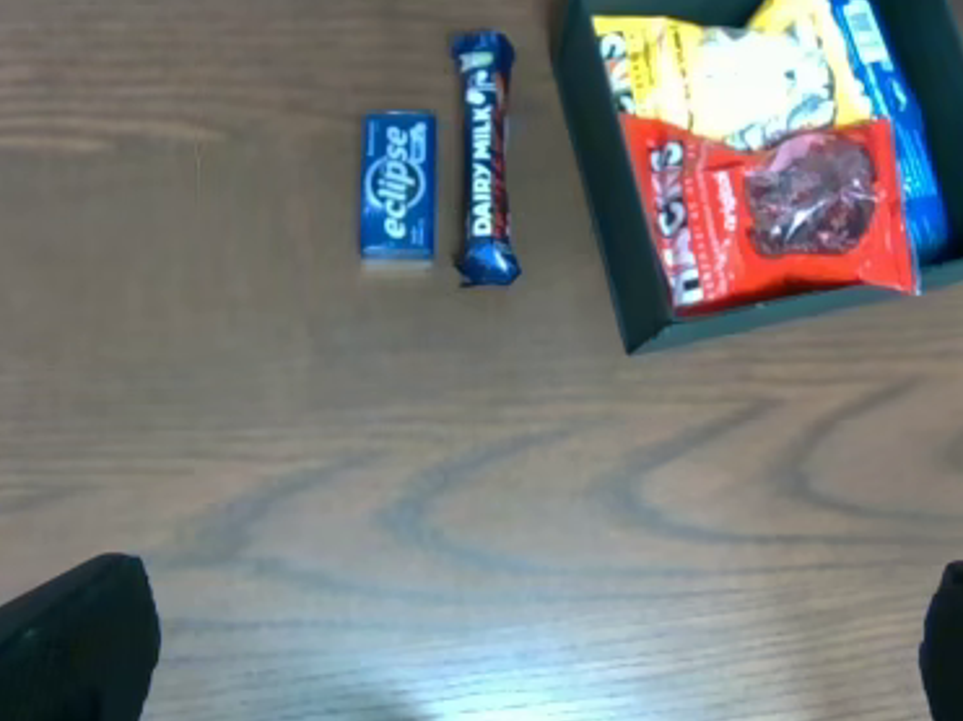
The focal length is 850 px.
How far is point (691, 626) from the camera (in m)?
0.435
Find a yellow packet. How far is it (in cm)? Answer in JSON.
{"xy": [795, 11], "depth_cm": 44.4}
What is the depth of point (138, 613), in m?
0.094
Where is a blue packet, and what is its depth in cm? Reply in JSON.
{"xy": [398, 159], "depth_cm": 44.9}
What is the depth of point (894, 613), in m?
0.447
